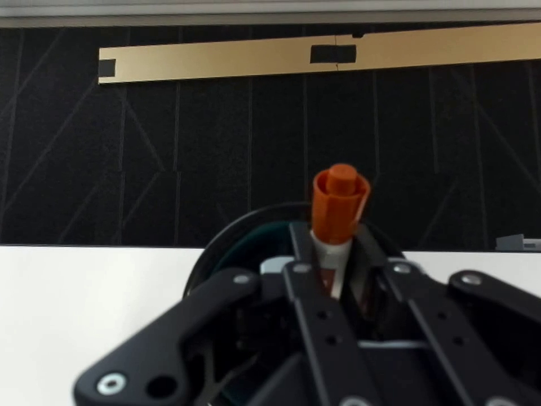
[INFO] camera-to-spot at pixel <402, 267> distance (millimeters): 130
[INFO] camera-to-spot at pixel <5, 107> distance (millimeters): 1095
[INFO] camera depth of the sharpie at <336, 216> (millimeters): 149
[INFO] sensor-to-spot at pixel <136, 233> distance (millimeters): 1035
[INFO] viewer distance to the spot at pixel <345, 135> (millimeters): 1090
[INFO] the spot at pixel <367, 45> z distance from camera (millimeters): 1135
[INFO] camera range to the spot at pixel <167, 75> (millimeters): 1114
